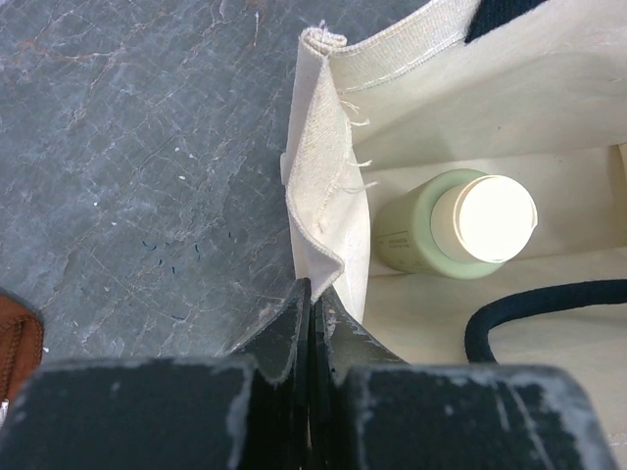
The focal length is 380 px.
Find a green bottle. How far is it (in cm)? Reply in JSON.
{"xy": [464, 222], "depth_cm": 19.7}
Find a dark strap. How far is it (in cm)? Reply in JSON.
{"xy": [550, 303], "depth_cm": 27.6}
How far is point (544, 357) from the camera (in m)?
0.251
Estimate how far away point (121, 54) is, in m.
0.346
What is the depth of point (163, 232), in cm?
34.1
